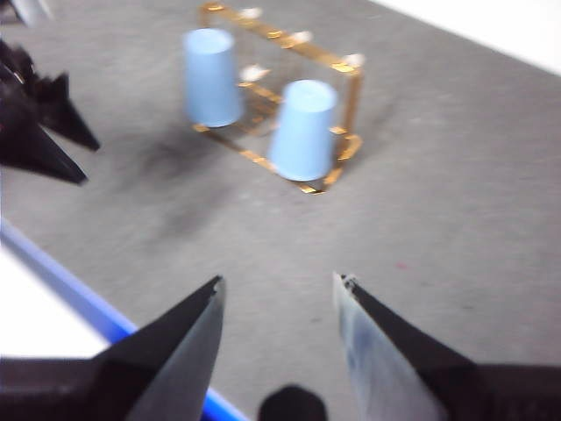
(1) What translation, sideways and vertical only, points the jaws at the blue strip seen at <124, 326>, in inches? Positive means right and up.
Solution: [-7.2, -8.4]
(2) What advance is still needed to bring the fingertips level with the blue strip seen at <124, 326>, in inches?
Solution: 10.0
